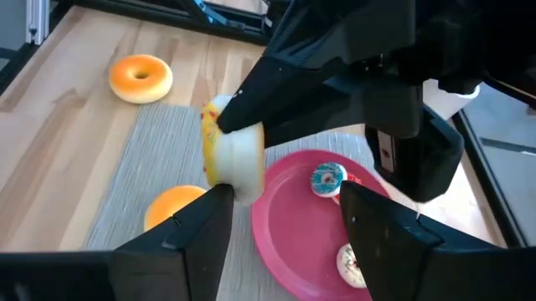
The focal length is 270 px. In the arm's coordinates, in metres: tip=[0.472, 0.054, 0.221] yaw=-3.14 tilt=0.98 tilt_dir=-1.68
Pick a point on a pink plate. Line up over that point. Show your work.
Pink plate: pixel (300, 237)
Where the gripper would land: (240, 285)
Error right in the image ~ 0.068 m
Error up in the image ~ 0.055 m
Image right, in the arm's axes = (cos(yaw), sin(yaw)) = (cos(-3.14), sin(-3.14)) = (-1.000, -0.002)
Image up, in the arm's axes = (-sin(yaw), cos(yaw)) = (0.002, -1.000)
Move = error right * image right + error up * image up = 0.068 * (-1.000, -0.002) + 0.055 * (0.002, -1.000) = (-0.068, -0.055) m
Goal = tip + move = (0.472, 0.054) + (-0.068, -0.055) = (0.404, -0.001) m
Distance to move = sqrt((-0.068)**2 + (-0.055)**2) = 0.087 m
Already lined up (within 0.02 m)? 0.087 >= 0.02, so no
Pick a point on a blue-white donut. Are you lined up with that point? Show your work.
Blue-white donut: pixel (330, 174)
Where the gripper would land: (240, 285)
Error right in the image ~ 0.106 m
Error up in the image ~ 0.131 m
Image right, in the arm's axes = (cos(yaw), sin(yaw)) = (cos(-3.14), sin(-3.14)) = (-1.000, -0.002)
Image up, in the arm's axes = (-sin(yaw), cos(yaw)) = (0.002, -1.000)
Move = error right * image right + error up * image up = 0.106 * (-1.000, -0.002) + 0.131 * (0.002, -1.000) = (-0.106, -0.131) m
Goal = tip + move = (0.472, 0.054) + (-0.106, -0.131) = (0.366, -0.077) m
Distance to move = sqrt((-0.106)**2 + (-0.131)**2) = 0.169 m
Lined up (within 0.02 m)? 0.169 >= 0.02, so no
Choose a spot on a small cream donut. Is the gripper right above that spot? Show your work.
Small cream donut: pixel (140, 79)
Where the gripper would land: (240, 285)
Error right in the image ~ -0.157 m
Error up in the image ~ 0.246 m
Image right, in the arm's axes = (cos(yaw), sin(yaw)) = (cos(-3.14), sin(-3.14)) = (-1.000, -0.002)
Image up, in the arm's axes = (-sin(yaw), cos(yaw)) = (0.002, -1.000)
Move = error right * image right + error up * image up = -0.157 * (-1.000, -0.002) + 0.246 * (0.002, -1.000) = (0.157, -0.246) m
Goal = tip + move = (0.472, 0.054) + (0.157, -0.246) = (0.629, -0.192) m
Distance to move = sqrt(0.157**2 + (-0.246)**2) = 0.292 m
Lined up (within 0.02 m)? 0.292 >= 0.02, so no
